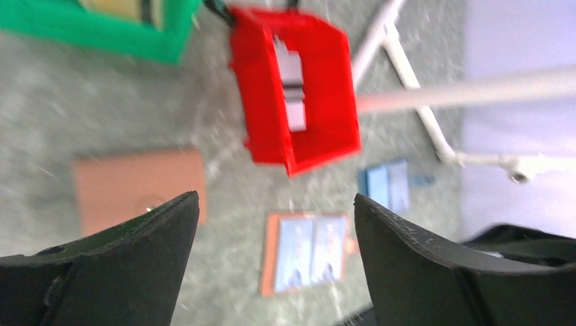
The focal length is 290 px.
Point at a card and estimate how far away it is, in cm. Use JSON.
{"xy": [297, 229], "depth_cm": 40.4}
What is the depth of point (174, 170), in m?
0.27
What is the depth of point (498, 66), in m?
0.75
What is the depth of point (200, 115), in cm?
31.0
